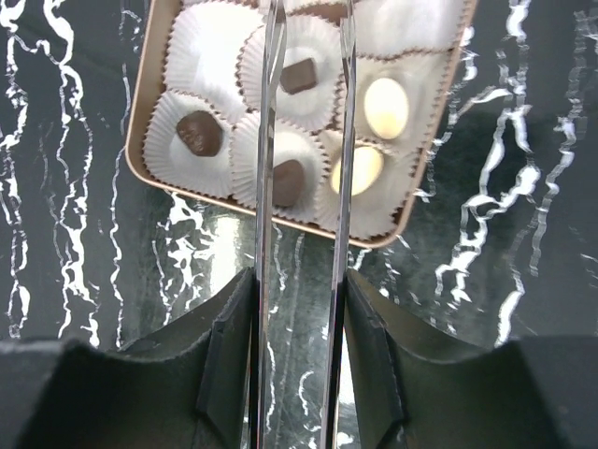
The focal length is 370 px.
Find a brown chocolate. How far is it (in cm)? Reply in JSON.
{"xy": [198, 128], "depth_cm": 25.9}
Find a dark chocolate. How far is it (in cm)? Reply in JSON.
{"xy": [290, 173], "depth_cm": 25.9}
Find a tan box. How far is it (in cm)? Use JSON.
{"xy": [154, 89], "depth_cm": 24.8}
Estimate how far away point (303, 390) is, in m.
0.30
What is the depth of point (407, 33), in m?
0.23
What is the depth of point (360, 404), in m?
0.11
